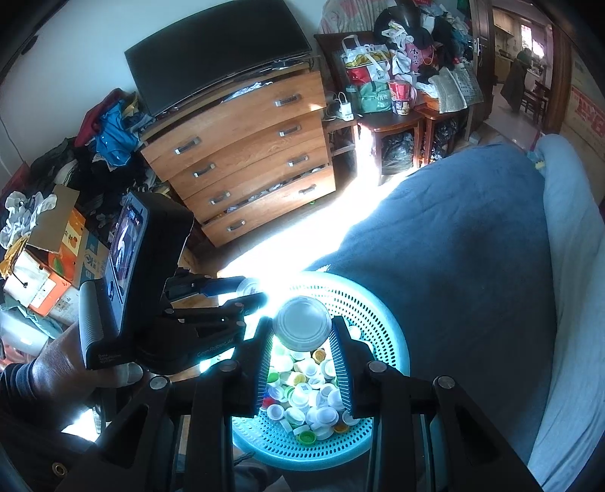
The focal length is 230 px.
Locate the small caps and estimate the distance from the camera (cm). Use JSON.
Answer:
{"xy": [310, 394], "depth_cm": 36.0}

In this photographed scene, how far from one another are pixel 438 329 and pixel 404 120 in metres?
1.16

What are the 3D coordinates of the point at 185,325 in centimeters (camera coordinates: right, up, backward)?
(-7.9, -4.6, -14.4)

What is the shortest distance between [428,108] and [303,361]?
1.54m

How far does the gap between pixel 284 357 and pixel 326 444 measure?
0.19 meters

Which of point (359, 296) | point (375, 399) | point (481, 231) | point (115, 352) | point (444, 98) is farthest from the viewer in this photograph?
point (444, 98)

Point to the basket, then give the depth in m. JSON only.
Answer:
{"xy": [382, 322], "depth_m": 0.362}

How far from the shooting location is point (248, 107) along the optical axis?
732mm

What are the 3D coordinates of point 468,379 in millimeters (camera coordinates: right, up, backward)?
(358, -251, -333)

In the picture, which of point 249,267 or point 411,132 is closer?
point 249,267

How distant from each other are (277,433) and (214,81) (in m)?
1.27

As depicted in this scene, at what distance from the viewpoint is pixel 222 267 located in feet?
4.03

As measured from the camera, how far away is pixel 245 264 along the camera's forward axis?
61.1 cm

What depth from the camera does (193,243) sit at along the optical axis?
121.4 centimetres

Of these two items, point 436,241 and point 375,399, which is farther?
point 436,241

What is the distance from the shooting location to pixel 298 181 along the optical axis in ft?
3.88

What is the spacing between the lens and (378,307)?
14.43 inches

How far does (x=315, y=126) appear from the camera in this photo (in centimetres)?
98.2

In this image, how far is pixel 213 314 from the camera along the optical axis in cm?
16.6
